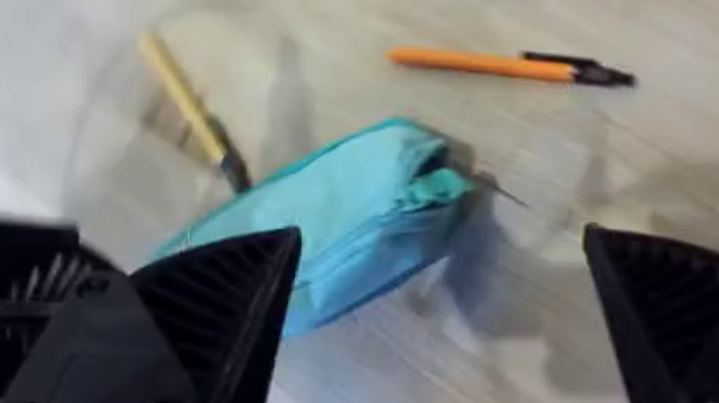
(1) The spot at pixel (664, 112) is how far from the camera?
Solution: roughly 326 mm
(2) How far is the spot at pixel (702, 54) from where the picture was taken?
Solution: roughly 319 mm
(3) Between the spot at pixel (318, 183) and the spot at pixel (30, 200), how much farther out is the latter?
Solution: roughly 161 mm
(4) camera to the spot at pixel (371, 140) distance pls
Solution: roughly 331 mm
